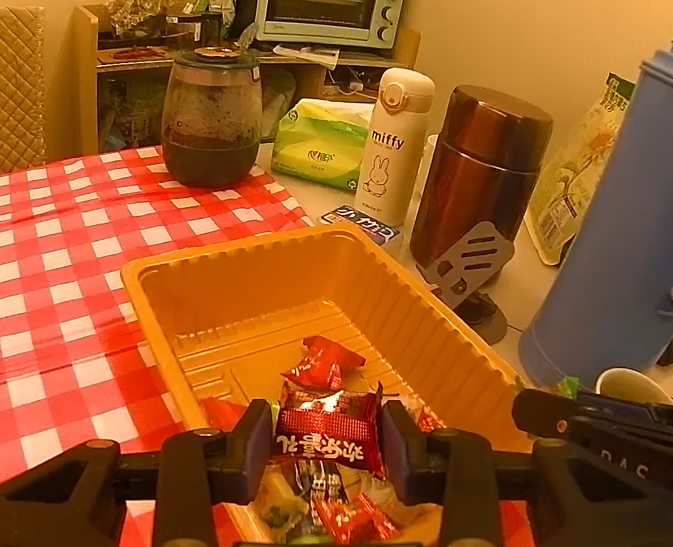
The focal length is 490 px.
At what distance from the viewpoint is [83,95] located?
39.54 inches

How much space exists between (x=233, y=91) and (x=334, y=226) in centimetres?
22.8

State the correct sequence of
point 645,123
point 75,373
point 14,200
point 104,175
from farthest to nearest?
point 104,175, point 14,200, point 75,373, point 645,123

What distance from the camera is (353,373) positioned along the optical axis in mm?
380

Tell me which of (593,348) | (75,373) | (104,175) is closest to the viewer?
(75,373)

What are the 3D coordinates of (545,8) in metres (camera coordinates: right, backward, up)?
(0.481, -0.936, 0.610)

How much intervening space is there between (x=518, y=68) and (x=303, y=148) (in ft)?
2.34

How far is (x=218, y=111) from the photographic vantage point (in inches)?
21.25

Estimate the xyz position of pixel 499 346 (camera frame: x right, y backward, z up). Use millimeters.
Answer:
(159, -457, -70)

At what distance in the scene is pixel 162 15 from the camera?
1054 mm

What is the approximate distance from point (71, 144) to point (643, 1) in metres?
1.50

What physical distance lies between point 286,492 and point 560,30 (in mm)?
1078

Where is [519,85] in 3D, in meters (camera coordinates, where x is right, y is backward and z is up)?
(0.443, -1.071, 0.456)

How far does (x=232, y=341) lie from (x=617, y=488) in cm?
34.8

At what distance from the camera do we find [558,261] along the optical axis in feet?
1.93

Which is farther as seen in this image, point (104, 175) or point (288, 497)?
point (104, 175)

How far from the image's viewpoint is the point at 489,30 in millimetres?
1097

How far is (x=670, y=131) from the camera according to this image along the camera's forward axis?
277mm

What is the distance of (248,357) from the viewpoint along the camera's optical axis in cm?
38.2

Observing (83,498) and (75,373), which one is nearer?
(83,498)

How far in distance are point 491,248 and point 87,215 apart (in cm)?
42.9

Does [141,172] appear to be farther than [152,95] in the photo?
No

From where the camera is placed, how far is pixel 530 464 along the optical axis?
9.2 centimetres
